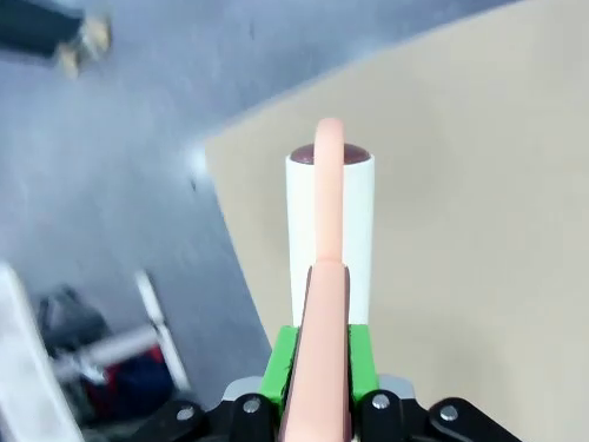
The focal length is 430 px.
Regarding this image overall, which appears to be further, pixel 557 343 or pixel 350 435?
pixel 557 343

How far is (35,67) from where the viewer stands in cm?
193.8

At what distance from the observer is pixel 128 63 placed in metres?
1.71

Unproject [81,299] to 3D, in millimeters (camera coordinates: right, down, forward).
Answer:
(-1010, 363, 1836)

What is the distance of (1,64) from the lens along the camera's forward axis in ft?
6.77

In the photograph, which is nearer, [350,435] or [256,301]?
[350,435]

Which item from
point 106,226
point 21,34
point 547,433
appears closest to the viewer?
point 547,433

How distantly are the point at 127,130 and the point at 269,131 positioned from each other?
137.4 cm

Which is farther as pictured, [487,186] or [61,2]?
[61,2]

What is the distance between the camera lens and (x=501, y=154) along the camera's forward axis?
45.8 centimetres

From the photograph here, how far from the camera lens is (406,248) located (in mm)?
498

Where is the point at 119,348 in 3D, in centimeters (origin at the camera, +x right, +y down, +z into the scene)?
(-71.5, 50.8, 158.9)

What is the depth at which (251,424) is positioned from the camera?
0.10m

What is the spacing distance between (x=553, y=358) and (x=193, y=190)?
4.588 feet

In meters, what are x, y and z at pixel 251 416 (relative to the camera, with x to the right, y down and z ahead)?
(-0.011, 0.049, 0.100)

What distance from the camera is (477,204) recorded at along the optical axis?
1.540ft

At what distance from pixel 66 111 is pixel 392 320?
193.9 cm

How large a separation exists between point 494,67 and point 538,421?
0.45 metres

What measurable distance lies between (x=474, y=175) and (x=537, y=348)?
0.23m

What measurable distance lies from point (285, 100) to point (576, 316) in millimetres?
458

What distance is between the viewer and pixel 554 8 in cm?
42.6

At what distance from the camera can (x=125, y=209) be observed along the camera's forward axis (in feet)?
5.67

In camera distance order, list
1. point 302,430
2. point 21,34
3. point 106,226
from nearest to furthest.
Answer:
point 302,430
point 21,34
point 106,226
